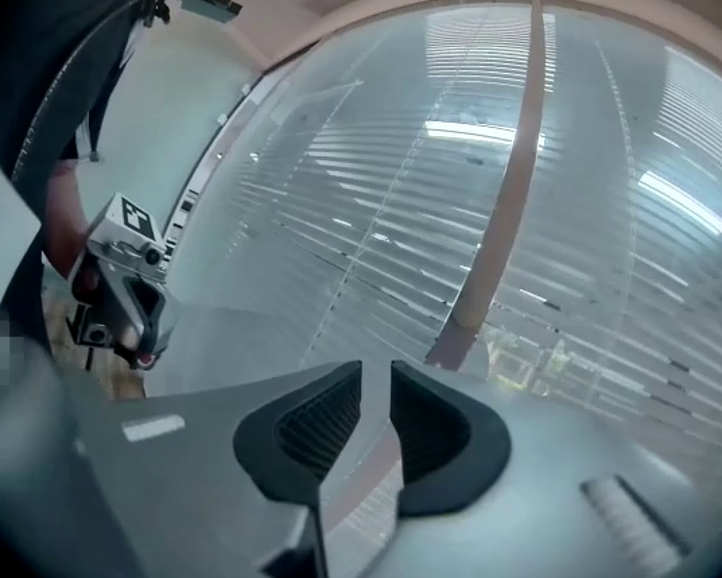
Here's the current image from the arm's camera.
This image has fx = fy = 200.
Comparing how far the point at [389, 274] and the point at [315, 306] are from the camera, the nearer is the point at [389, 274].
The actual distance between the point at [389, 274] and the point at [245, 310] is close to 346 mm.
From the lens, the point at [233, 124] is about 1242 mm away.
Of the two, the point at [245, 310] and the point at [233, 111], the one nearest the camera is the point at [245, 310].
From the lens, the point at [315, 138] is about 438 mm away.
As the crow flies, the point at [202, 279] to the point at [233, 124] is 1584 mm.
The point at [202, 279] appears at a camera distance of 585 mm.
